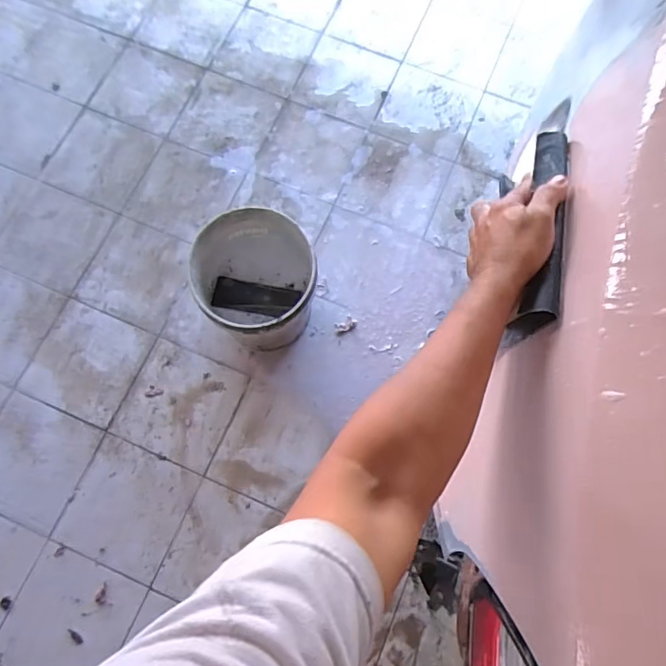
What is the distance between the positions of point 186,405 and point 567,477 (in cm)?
116.4

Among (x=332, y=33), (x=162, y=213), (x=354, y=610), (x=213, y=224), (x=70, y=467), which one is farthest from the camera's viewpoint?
(x=332, y=33)

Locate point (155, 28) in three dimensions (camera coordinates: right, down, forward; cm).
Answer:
(-61.6, -105.7, 171.8)

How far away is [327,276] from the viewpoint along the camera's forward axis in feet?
4.836

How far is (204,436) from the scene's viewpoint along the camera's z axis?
1341 mm

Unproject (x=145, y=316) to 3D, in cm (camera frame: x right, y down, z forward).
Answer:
(-55.2, -4.9, 143.8)

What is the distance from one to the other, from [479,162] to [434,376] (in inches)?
55.37

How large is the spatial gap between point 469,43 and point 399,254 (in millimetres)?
862

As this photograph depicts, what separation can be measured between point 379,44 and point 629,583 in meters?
1.825

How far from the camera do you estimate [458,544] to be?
1.603 ft

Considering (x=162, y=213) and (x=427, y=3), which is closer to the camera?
(x=162, y=213)

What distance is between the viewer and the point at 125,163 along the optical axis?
156.5 centimetres

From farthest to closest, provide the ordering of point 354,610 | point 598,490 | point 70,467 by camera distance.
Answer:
point 70,467 → point 598,490 → point 354,610

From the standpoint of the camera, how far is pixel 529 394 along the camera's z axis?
0.440 m

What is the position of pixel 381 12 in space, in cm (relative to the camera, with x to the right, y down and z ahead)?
(17.1, -113.8, 175.8)

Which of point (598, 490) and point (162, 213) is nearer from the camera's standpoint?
point (598, 490)

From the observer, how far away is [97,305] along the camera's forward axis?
1430 millimetres

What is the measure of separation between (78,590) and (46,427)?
431mm

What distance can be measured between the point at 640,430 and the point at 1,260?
1664 millimetres

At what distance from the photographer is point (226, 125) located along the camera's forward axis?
162.7cm

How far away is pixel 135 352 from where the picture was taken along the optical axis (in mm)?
1410

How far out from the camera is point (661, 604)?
0.311 m

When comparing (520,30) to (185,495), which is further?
(520,30)
